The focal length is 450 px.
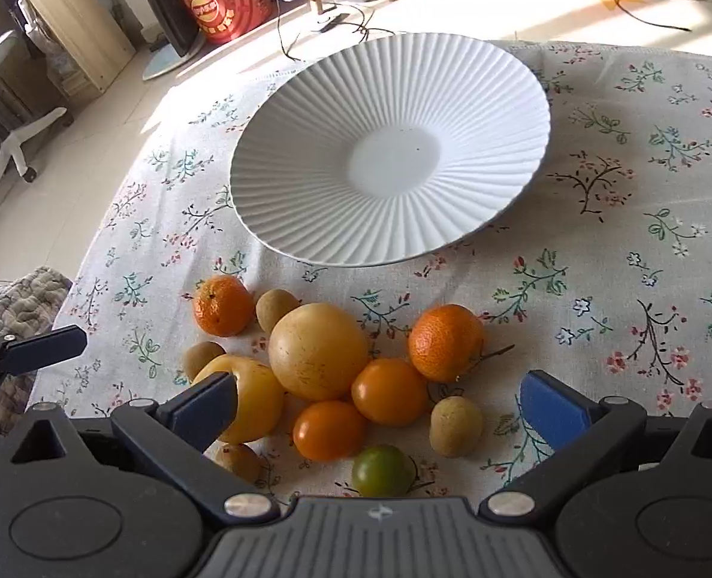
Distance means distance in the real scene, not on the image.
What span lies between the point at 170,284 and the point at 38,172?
1573 millimetres

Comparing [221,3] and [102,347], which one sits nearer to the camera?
[102,347]

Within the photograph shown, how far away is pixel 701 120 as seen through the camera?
8.91 inches

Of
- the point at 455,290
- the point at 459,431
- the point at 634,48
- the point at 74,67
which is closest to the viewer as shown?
the point at 459,431

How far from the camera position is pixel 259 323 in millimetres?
249

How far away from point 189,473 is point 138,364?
9.80 inches

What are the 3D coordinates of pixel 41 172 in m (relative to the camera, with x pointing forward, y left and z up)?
(1.342, 1.204, 0.425)

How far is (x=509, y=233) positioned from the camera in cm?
23.5

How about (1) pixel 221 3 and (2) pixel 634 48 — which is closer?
(2) pixel 634 48

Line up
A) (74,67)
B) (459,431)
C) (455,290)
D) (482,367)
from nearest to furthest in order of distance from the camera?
(459,431), (482,367), (455,290), (74,67)

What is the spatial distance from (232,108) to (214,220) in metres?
0.141

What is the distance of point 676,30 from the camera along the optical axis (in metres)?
0.675

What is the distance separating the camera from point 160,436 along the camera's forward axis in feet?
0.245

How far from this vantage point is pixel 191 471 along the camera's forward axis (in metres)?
0.065

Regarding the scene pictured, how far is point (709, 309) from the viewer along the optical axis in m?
0.176

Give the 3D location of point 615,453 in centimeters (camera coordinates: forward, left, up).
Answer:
(6.7, -4.6, -3.0)

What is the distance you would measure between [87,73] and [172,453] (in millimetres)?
1857

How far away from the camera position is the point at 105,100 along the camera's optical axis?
1.407 m

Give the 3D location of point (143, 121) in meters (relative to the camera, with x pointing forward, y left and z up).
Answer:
(1.163, 0.644, 0.492)

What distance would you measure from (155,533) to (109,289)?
1.069ft

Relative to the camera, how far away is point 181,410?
0.097 metres

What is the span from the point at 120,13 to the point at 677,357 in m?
2.062

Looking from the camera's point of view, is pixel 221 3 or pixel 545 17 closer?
pixel 545 17
